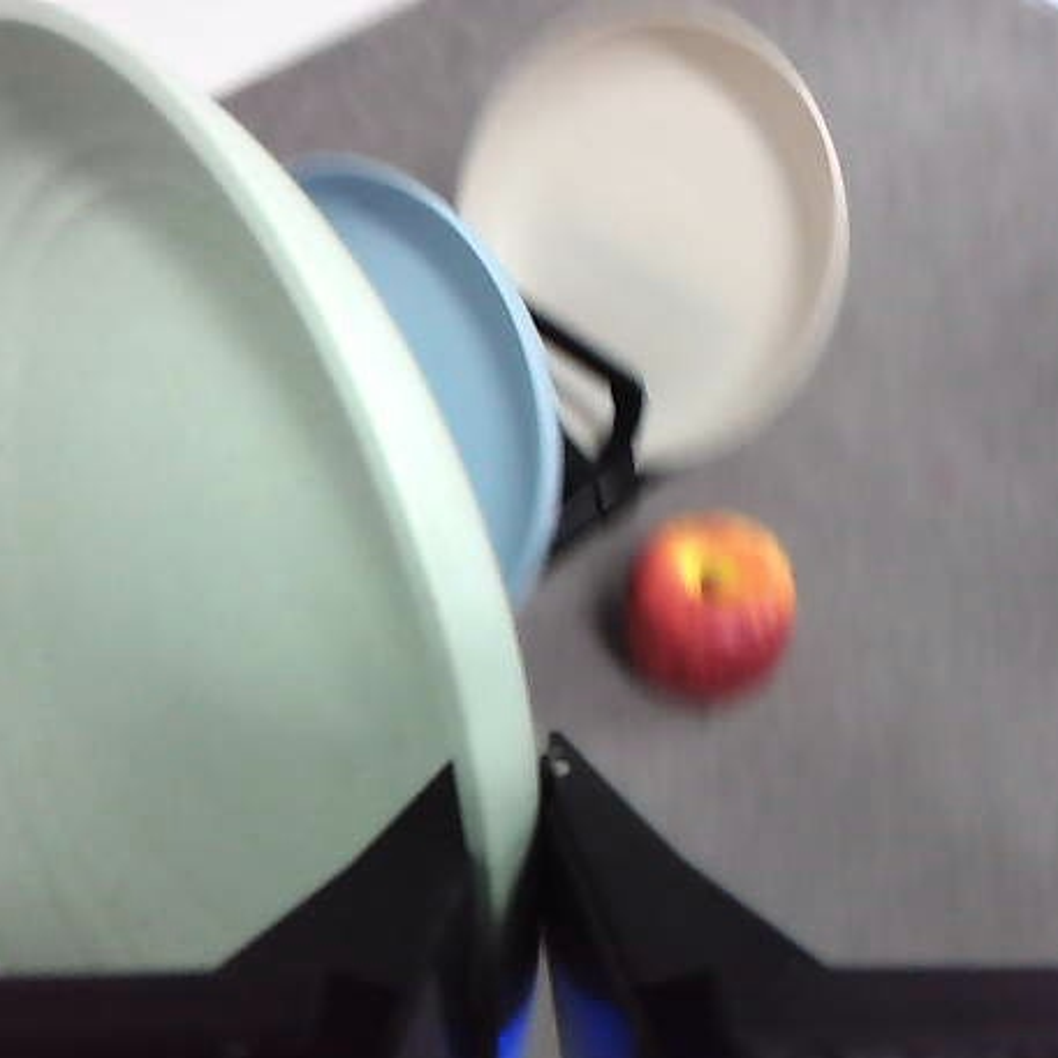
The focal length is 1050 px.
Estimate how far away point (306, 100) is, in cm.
71.4
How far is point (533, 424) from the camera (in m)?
0.362
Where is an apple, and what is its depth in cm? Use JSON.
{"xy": [709, 605], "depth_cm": 41.0}
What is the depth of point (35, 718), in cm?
21.4
